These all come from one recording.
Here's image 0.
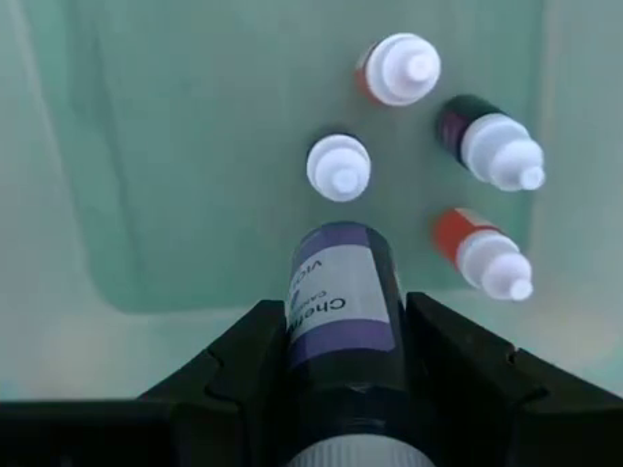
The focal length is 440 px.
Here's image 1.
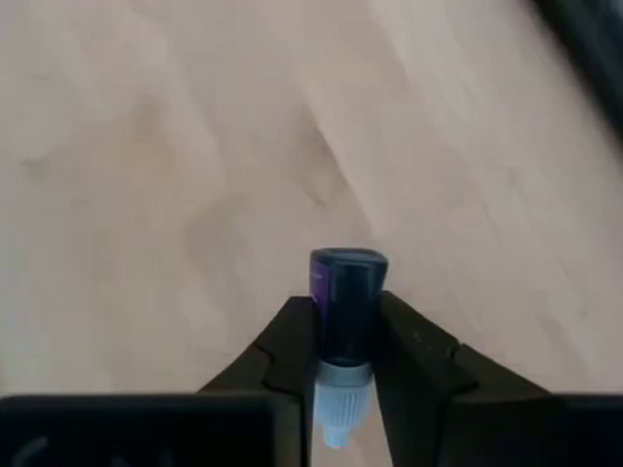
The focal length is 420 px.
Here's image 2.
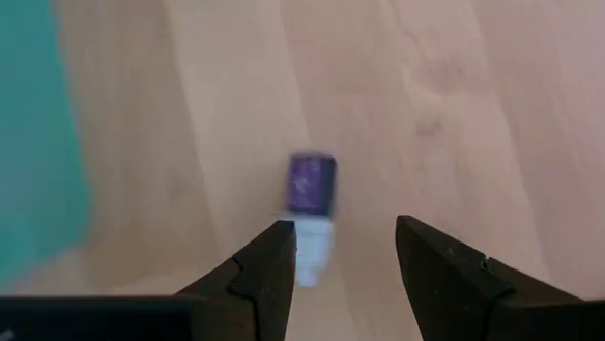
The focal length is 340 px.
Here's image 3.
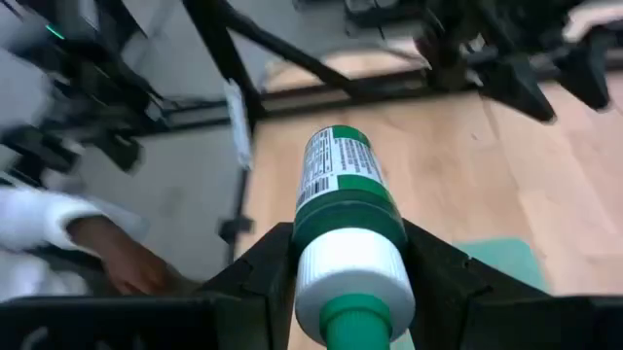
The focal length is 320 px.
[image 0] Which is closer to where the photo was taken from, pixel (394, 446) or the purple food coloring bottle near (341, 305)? Pixel (394, 446) is nearer the lens.
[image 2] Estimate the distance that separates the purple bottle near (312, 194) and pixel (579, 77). Somewhere around 15.5 cm.
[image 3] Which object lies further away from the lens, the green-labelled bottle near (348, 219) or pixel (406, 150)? That would be pixel (406, 150).
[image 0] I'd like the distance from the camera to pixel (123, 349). I'd estimate 17.5 cm.
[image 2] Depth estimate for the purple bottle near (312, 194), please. 12.9 cm, roughly.
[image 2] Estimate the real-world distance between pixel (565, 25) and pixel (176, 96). Best guess: 19.9 cm.
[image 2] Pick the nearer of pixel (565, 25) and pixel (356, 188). The closer one is pixel (356, 188).
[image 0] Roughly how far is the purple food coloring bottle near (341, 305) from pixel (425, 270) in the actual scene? Around 8.8 cm, point to point.
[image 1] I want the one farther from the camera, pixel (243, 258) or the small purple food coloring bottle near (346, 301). The more distant is pixel (243, 258).
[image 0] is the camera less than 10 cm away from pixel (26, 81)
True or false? False.
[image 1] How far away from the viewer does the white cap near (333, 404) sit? It's roughly 9.6 cm from the lens.
